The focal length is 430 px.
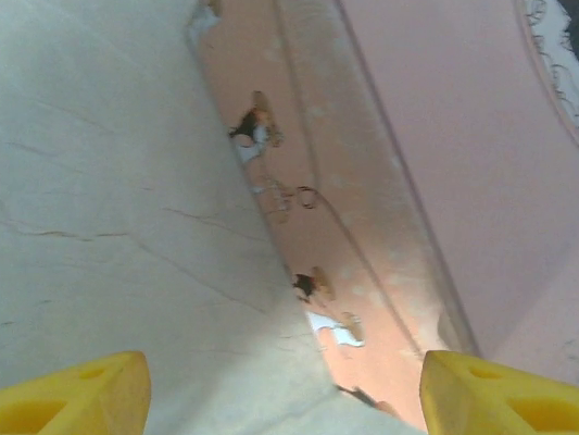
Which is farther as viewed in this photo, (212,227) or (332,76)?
(212,227)

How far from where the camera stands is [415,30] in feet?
0.34

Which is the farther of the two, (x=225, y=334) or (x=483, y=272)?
(x=225, y=334)

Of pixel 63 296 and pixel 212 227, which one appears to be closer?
pixel 63 296

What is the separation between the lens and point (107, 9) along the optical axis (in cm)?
15.3

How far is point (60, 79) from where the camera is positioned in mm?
144

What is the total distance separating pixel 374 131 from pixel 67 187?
0.342ft

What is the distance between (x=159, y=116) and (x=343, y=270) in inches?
3.47

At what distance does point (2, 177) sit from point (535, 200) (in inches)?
6.19

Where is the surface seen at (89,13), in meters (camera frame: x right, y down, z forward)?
(-0.072, -0.074, 0.151)

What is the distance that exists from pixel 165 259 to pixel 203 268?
1.4 centimetres

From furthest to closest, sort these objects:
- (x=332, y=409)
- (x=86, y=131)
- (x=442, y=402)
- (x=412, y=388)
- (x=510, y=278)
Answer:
(x=332, y=409), (x=86, y=131), (x=412, y=388), (x=510, y=278), (x=442, y=402)

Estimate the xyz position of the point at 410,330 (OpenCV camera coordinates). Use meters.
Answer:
(0.032, 0.030, 0.113)

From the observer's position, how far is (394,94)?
0.10 metres

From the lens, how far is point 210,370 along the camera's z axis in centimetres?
15.5

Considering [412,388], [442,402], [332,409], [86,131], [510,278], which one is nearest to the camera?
[442,402]

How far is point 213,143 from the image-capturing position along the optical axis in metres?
0.17

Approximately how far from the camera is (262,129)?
0.464ft

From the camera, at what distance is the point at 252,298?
0.541 ft

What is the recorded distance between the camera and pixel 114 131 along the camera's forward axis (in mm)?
150

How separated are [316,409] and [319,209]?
3.53 inches

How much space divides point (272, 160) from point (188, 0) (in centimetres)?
8.0

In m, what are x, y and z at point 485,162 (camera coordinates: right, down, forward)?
(0.048, -0.014, 0.106)
